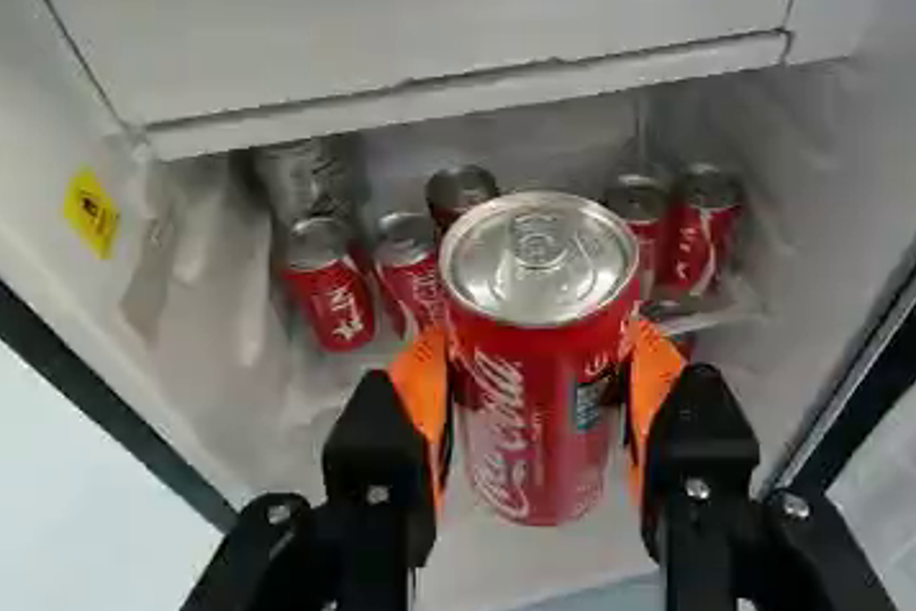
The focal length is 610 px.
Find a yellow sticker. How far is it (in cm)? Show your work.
Pixel: (93, 211)
Edges: (69, 183), (115, 248)
Apparent span = sqrt((115 - 69)^2 + (248 - 183)^2) = 80 px
Physical span ≈ 3.3 cm
Distance from the camera = focal length * physical span / apparent span = 610 * 3.3 / 80 = 25.2 cm
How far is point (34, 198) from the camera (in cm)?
21.8
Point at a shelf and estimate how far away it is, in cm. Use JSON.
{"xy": [727, 304], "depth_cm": 52.3}
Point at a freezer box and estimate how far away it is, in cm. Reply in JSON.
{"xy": [440, 11], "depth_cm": 26.8}
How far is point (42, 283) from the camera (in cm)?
21.9
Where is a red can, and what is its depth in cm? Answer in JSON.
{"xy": [537, 376], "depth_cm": 16.0}
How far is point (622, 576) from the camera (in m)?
0.712
